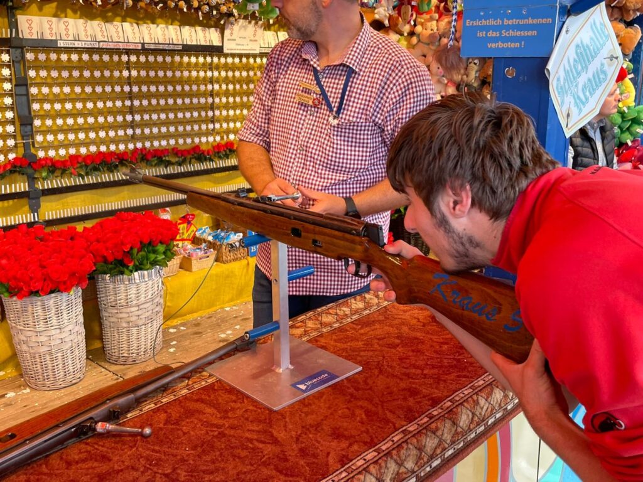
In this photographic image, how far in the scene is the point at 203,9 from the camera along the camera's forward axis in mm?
3584

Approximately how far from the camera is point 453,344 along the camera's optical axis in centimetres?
164

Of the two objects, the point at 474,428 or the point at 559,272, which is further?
the point at 474,428

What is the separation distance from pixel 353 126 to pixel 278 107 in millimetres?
290

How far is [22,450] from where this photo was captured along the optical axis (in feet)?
3.62

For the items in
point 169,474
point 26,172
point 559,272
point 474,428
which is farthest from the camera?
point 26,172

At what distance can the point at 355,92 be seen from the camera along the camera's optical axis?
1771 millimetres

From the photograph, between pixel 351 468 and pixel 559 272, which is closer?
pixel 559 272

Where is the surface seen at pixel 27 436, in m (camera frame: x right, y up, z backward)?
(-0.54, -0.36, -1.17)

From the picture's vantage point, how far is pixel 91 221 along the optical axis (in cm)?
345

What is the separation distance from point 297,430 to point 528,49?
1.40 m

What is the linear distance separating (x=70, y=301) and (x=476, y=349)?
1.88m

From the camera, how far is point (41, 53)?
308 cm

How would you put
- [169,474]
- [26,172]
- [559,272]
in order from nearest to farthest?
[559,272]
[169,474]
[26,172]

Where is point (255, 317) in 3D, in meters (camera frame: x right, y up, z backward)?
(-0.20, -0.24, -1.95)

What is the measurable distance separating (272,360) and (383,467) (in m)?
0.45

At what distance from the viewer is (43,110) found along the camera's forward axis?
10.3 feet

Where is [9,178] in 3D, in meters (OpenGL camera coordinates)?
(-1.51, 0.30, -3.08)

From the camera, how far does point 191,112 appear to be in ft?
12.2

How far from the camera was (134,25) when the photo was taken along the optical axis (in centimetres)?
335

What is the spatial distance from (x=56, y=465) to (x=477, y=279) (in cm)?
80

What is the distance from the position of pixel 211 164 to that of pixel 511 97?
87.8 inches

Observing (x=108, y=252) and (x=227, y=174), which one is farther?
(x=227, y=174)
